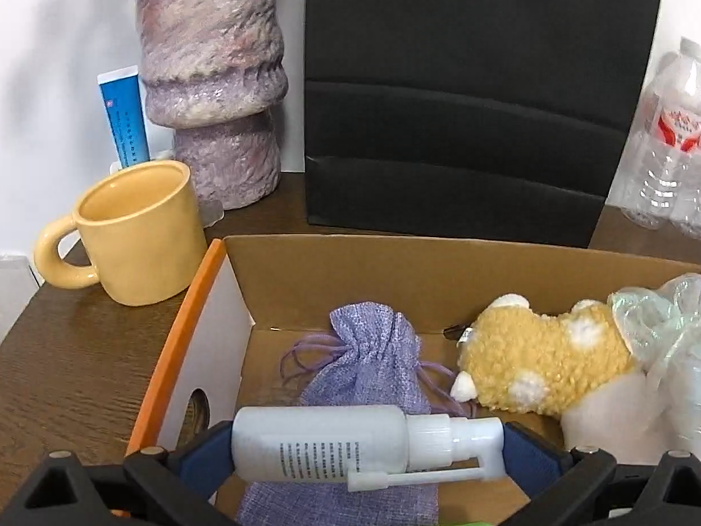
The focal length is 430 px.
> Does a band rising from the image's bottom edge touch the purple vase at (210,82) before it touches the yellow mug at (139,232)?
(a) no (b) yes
a
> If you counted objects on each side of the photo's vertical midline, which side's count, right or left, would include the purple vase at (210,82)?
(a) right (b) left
b
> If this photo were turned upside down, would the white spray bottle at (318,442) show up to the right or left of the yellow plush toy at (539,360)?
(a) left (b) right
b
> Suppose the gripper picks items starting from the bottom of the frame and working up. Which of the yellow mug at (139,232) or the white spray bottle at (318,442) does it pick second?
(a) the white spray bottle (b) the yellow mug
b
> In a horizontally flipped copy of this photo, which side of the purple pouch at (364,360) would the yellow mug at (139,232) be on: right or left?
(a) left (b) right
b
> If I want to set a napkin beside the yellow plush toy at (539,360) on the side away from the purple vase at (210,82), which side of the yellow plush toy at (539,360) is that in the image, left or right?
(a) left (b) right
b
